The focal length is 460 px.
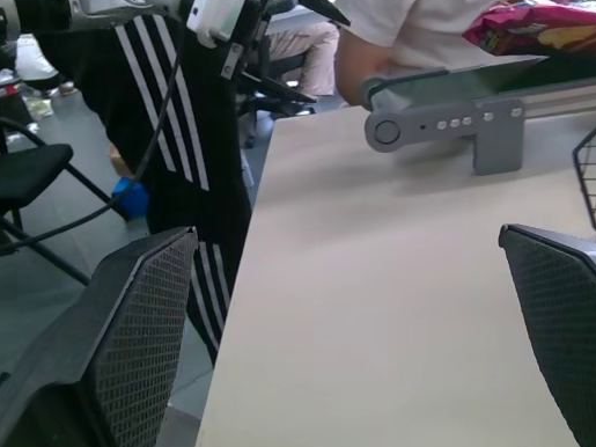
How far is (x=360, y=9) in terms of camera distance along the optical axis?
0.719 metres

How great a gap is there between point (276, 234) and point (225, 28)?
0.182 metres

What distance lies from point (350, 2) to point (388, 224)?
0.496 meters

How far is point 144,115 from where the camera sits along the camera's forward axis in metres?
0.727

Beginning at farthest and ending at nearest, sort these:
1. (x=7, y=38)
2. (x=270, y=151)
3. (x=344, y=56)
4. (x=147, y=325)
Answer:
(x=344, y=56) → (x=270, y=151) → (x=7, y=38) → (x=147, y=325)

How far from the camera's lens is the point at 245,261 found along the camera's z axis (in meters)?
0.377

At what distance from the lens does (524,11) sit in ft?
1.256

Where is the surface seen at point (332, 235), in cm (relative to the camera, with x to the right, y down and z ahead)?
(2.9, 1.0, 38.0)

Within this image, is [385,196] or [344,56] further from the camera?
[344,56]

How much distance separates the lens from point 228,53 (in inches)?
16.33

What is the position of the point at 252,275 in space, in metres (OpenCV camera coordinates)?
(-0.035, 0.040, 0.360)

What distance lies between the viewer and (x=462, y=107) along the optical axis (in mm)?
386

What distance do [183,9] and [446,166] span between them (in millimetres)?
278

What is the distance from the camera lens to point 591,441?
7.1cm

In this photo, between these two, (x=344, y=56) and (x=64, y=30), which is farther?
(x=344, y=56)

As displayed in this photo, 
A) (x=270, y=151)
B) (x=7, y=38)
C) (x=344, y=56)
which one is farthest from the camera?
(x=344, y=56)

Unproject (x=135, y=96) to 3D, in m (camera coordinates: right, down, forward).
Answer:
(-0.250, -0.196, 0.706)

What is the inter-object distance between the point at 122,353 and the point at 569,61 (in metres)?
0.480

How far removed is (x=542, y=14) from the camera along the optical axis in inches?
14.94

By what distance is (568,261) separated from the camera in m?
0.076

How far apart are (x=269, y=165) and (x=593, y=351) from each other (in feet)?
1.519

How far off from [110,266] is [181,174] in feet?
2.451

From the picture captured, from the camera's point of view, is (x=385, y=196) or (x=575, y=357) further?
(x=385, y=196)
